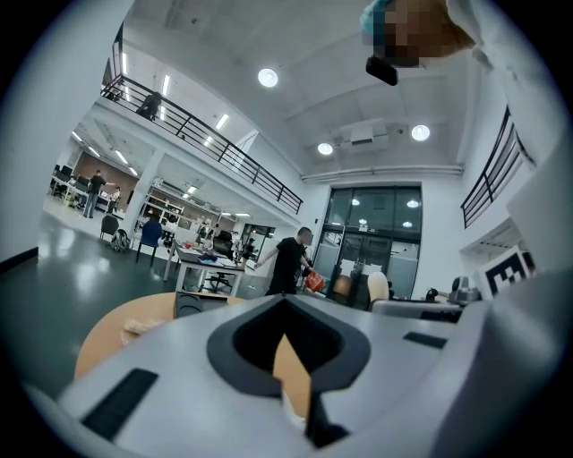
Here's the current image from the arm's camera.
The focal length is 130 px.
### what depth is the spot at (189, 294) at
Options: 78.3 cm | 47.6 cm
47.6 cm

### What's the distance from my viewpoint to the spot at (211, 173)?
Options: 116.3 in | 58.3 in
116.3 in

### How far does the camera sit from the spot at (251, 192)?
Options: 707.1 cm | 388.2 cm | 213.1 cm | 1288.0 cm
388.2 cm

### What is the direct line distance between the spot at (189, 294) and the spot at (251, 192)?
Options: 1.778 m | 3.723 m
3.723 m

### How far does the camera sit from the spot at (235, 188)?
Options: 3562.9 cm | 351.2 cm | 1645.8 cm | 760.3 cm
351.2 cm

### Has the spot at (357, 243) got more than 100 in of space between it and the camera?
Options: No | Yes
Yes

